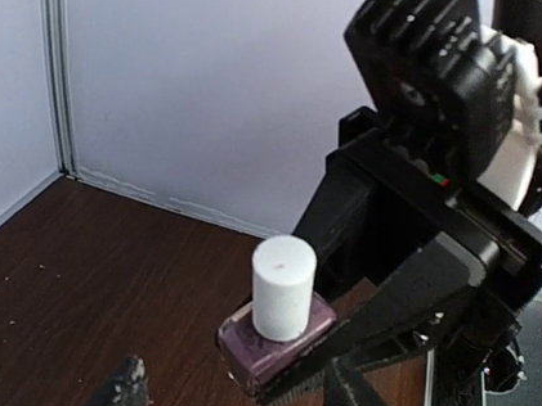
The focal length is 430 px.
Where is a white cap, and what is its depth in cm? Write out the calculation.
Pixel: (285, 262)
Opposite edges: (252, 288), (312, 288)
Size in the image = 312 - 252 = 60 px
Real size ≈ 1.5 cm
Depth = focal length × real size / size in the image = 430 × 1.5 / 60 = 10.8 cm
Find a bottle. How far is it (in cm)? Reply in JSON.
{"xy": [285, 320], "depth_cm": 11.0}
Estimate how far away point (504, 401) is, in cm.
43.2
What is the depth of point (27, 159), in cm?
76.0
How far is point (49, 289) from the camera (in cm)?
57.1
